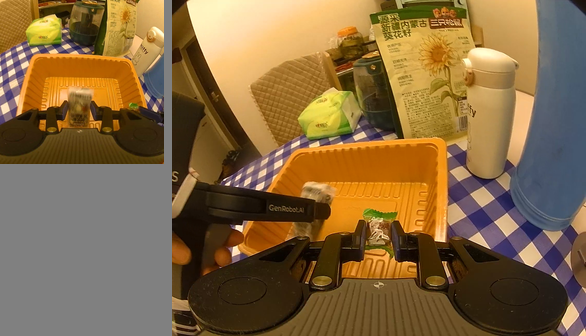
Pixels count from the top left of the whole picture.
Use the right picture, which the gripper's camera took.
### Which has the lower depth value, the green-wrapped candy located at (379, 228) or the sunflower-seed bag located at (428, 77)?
green-wrapped candy

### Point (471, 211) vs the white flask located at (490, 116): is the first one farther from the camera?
yes

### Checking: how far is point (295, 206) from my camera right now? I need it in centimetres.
13.5

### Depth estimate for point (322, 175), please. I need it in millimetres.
346

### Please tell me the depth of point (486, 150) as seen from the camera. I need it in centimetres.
23.3

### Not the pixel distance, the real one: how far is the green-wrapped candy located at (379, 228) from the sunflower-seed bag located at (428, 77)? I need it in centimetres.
26.5

